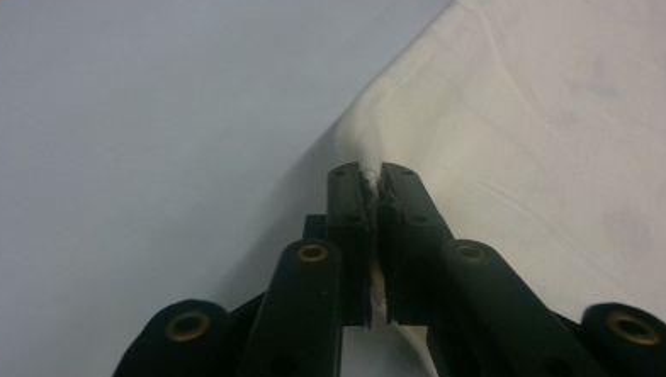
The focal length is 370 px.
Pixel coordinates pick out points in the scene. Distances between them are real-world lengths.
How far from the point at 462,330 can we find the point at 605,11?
0.789ft

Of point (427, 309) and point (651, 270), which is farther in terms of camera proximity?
point (651, 270)

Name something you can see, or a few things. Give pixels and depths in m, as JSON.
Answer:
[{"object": "fabric", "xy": [551, 107], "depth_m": 0.175}]

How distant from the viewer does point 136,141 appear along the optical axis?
158mm

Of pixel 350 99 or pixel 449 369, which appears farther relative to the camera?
pixel 350 99

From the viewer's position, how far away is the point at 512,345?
0.169ft

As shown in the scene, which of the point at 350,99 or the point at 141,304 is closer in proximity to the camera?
the point at 141,304

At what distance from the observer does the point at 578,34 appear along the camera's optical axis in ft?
0.659

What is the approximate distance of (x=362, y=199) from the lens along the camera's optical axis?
0.094m

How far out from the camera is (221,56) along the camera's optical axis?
18.4 cm

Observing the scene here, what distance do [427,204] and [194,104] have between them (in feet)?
0.412

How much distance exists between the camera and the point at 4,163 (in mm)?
151

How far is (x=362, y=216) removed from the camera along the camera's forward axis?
3.32 inches

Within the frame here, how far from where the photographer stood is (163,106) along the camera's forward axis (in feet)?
0.552

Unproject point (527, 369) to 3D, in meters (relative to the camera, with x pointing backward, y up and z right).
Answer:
(-0.048, -0.024, 0.025)

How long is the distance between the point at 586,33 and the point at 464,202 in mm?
141

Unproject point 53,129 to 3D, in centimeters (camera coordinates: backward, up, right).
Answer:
(-16.0, 2.6, -12.2)

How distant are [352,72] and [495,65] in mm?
73
